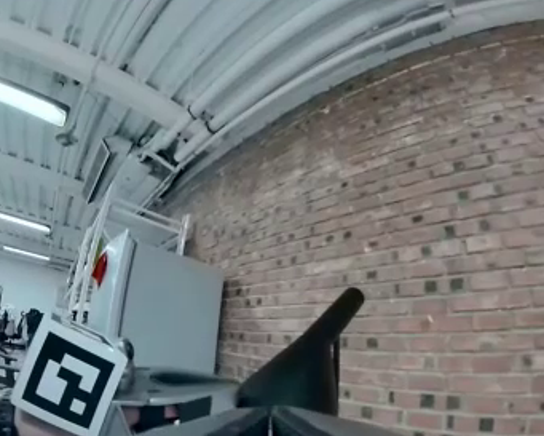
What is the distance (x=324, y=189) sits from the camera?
3.631ft

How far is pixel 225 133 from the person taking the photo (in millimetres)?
1691

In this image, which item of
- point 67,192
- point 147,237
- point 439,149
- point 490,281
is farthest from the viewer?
point 67,192

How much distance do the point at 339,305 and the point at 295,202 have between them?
847mm

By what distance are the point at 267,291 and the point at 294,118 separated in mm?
1056

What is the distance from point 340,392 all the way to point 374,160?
3.008ft

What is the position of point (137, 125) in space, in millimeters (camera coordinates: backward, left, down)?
(-2109, 1213, -904)

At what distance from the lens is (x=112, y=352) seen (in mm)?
125

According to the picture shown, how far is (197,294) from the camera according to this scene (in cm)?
106.8

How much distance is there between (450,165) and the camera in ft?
2.514

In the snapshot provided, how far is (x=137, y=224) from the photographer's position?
1601 millimetres

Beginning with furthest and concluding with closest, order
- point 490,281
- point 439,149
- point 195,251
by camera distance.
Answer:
point 195,251 → point 439,149 → point 490,281

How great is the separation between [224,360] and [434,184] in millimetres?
1228

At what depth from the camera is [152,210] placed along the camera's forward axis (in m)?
2.679

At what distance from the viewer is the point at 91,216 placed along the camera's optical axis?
11.726 ft

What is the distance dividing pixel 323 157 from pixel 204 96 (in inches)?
32.75

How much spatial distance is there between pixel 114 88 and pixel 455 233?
2160mm

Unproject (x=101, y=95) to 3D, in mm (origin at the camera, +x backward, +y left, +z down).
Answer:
(-1790, 1401, -1110)

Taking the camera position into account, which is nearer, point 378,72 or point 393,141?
point 393,141

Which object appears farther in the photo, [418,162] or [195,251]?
[195,251]

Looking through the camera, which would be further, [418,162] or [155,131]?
[155,131]

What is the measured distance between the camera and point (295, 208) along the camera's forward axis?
1177mm

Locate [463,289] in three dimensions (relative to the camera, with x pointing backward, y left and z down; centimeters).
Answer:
(-57.8, -56.7, 18.0)
